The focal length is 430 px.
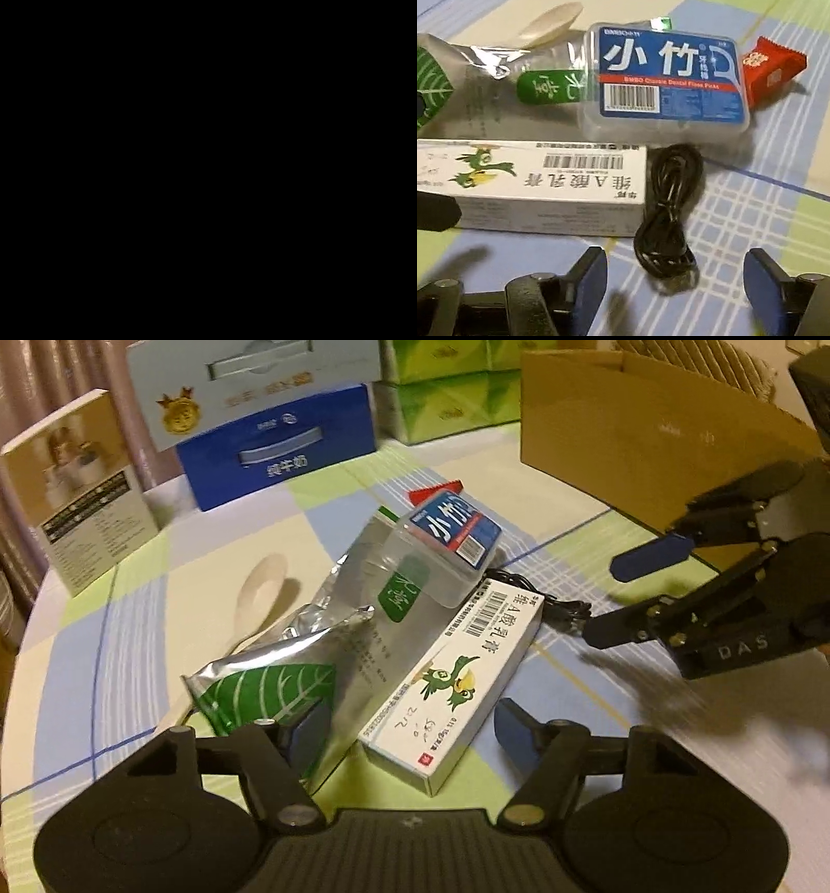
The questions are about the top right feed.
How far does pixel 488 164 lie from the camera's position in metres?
0.20

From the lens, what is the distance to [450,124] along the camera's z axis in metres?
0.24

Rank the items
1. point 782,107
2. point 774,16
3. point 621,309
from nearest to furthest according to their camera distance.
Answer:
point 621,309 < point 782,107 < point 774,16

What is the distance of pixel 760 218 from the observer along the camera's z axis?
20.7 centimetres

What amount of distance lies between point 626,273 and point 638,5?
9.77 inches

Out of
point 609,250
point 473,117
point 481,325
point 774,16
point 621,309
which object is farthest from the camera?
point 774,16

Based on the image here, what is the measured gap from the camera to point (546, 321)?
79mm

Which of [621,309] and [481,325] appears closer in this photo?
[481,325]

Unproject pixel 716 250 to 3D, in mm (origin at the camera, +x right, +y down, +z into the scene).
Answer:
(42, 38, 196)

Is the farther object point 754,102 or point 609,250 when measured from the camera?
point 754,102

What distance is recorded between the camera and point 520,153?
0.21 m

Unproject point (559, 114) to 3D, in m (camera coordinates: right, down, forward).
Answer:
(-0.034, -0.027, 0.227)

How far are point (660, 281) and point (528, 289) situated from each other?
0.342 ft

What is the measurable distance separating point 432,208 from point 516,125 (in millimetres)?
77

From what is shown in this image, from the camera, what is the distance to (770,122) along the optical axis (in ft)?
0.82

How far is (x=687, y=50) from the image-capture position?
21.5 centimetres

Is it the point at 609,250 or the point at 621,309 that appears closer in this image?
the point at 621,309

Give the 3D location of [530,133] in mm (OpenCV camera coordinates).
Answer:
(-50, -18, 231)

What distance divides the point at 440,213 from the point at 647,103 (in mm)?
105

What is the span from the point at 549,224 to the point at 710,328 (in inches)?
3.39

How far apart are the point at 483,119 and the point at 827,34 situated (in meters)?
0.27

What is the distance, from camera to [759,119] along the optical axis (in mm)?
254

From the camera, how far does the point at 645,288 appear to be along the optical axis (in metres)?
0.19
